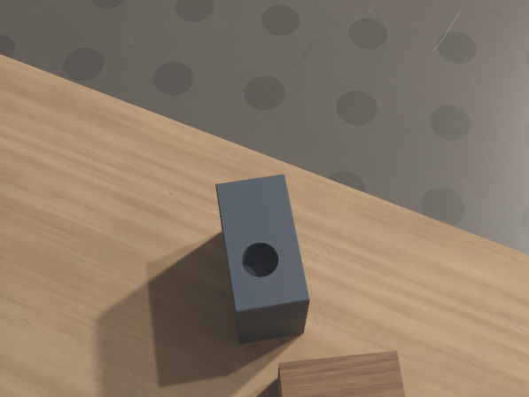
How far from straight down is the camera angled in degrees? 26
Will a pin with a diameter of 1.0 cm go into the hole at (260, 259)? Yes
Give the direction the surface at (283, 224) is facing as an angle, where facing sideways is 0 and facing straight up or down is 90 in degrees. 90
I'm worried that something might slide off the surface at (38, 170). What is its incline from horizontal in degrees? 0
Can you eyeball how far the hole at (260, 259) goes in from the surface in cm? 1.4
